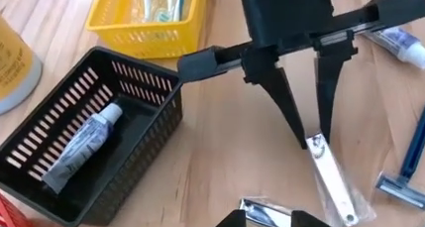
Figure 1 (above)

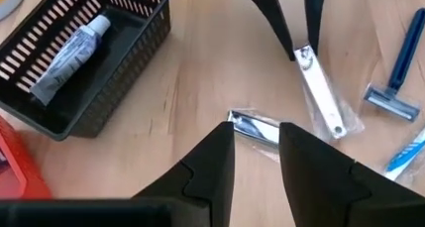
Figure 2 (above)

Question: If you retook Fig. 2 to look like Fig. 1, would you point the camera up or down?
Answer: up

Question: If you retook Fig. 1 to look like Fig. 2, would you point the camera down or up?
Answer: down

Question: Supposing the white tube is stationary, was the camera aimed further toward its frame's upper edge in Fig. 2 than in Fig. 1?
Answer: no

